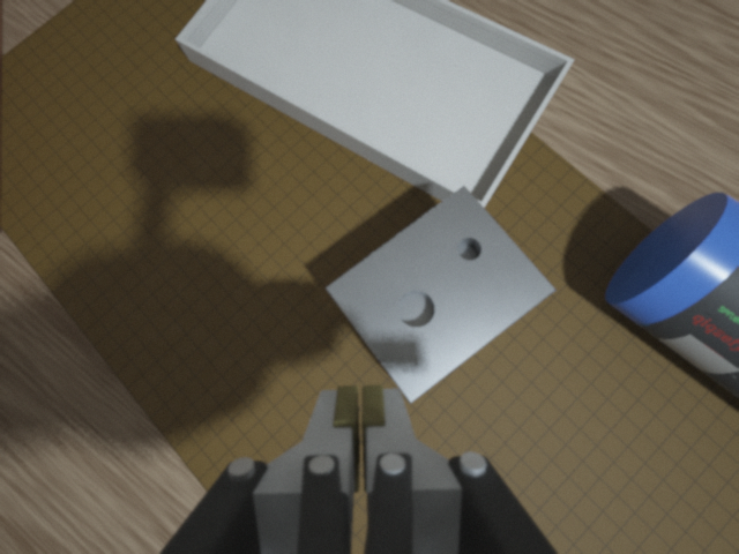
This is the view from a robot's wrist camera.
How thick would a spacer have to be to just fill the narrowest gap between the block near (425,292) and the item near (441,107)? 0.8 cm.
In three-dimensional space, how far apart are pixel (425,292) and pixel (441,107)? 13.2 cm.
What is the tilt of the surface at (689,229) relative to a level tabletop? 90°.
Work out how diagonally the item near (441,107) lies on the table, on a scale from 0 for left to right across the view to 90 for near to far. 32°.
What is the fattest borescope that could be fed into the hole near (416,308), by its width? 1.6 cm.
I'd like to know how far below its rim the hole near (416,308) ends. 0.9 cm.
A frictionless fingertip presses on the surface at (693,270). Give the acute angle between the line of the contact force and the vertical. 31°.
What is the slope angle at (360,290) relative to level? 0°.
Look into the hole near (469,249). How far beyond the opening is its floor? 1.2 cm.
